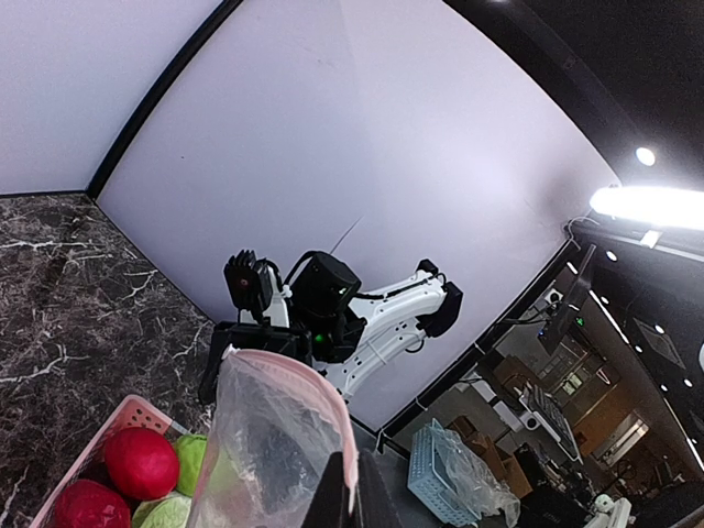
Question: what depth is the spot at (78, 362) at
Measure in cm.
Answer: 45.2

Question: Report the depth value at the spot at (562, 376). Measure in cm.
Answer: 477.3

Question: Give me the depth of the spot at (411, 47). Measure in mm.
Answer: 755

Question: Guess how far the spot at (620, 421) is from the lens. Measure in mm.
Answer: 4104

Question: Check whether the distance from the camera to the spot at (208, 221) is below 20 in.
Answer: no

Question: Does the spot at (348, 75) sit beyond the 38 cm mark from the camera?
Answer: yes

